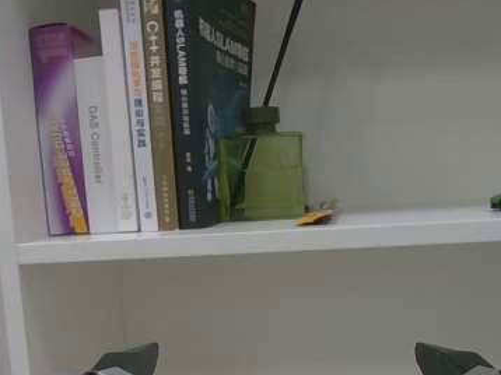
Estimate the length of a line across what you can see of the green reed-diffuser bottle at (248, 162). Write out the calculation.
Actual size ~ 8.4 cm
Opposite edges: (220, 164), (301, 161)
Size in pixels = sqrt((301 - 220)**2 + (164 - 161)**2) = 81 px
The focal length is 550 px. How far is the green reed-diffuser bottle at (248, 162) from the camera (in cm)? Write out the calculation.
Distance from the camera = focal length * actual size / size in pixels = 550 * 8.4 / 81 = 57.0 cm
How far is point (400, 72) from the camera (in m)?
0.664
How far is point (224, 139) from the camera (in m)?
0.575
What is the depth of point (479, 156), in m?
0.665
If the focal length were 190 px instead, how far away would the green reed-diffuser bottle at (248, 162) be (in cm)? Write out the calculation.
Distance from the camera = focal length * actual size / size in pixels = 190 * 8.4 / 81 = 19.7 cm
